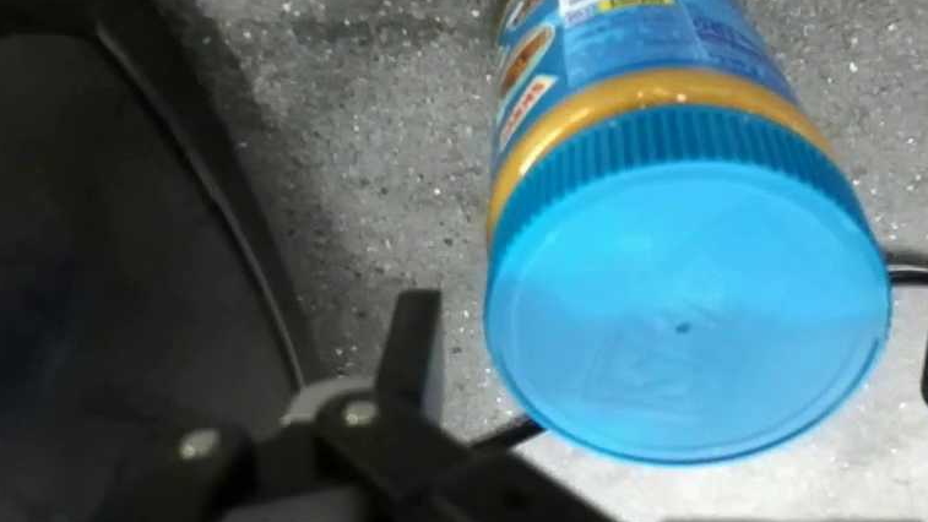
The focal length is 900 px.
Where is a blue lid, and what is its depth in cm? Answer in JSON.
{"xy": [688, 299], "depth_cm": 15.8}
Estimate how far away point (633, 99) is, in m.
0.16
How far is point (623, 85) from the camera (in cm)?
16.7
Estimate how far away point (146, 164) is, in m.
0.23
